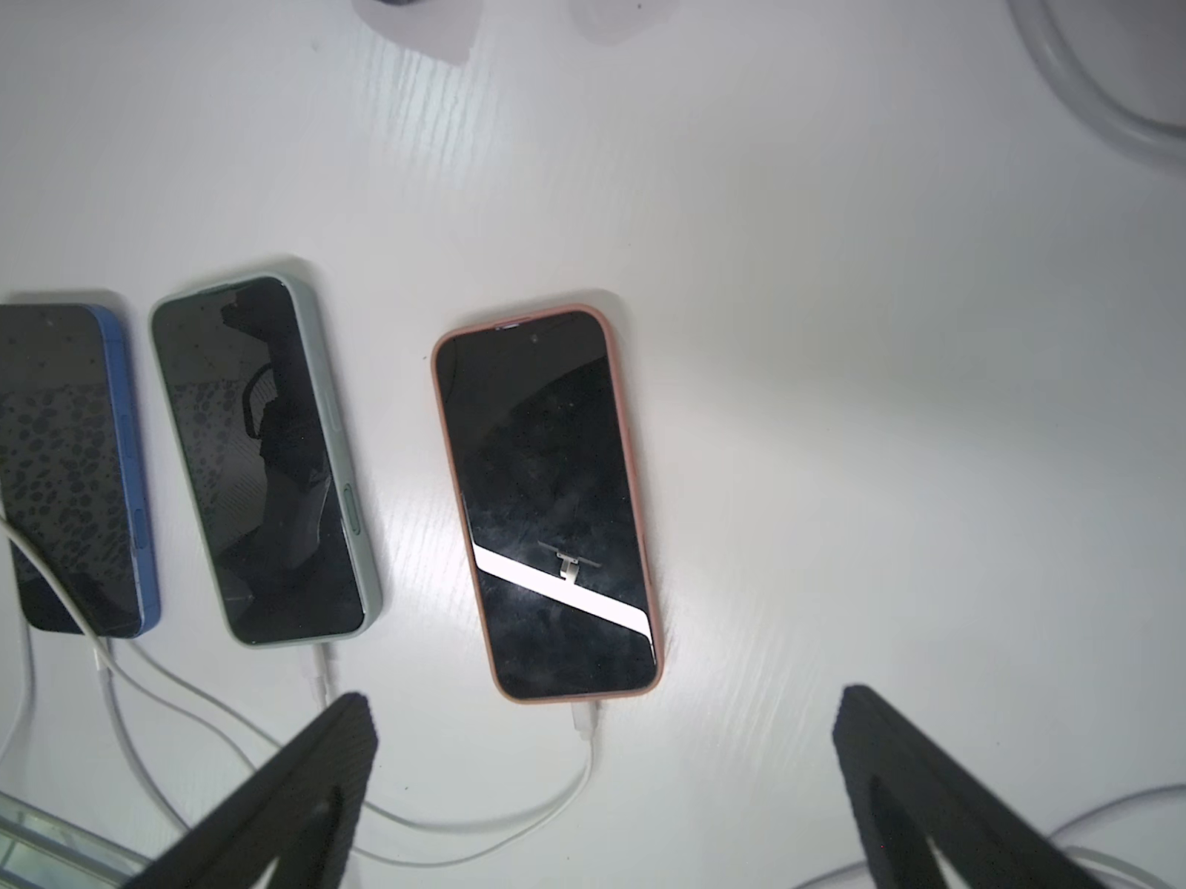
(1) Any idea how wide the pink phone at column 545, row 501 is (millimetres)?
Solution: 74
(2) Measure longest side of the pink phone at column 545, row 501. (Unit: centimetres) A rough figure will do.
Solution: 15
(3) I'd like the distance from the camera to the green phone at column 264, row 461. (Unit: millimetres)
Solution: 216
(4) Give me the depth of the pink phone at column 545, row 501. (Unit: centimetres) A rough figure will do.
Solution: 20
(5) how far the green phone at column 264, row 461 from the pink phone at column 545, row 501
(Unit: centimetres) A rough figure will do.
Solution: 13
